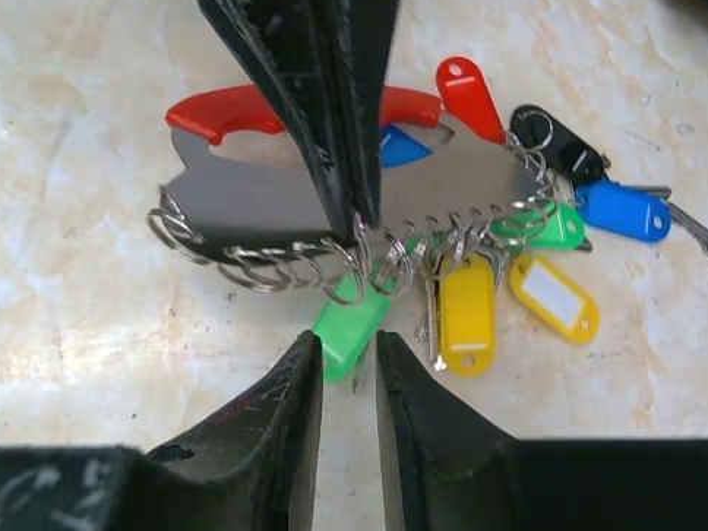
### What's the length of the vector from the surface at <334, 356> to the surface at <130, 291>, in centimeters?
approx 7.8cm

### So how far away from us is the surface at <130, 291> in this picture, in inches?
The camera is 8.4in from the surface at <130, 291>.

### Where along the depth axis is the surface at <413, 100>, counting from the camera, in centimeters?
I'd say 21.0cm.

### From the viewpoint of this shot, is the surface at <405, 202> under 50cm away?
Yes.

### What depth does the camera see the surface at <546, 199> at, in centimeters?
I'd estimate 20.9cm.

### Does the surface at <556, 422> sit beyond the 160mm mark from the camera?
Yes.

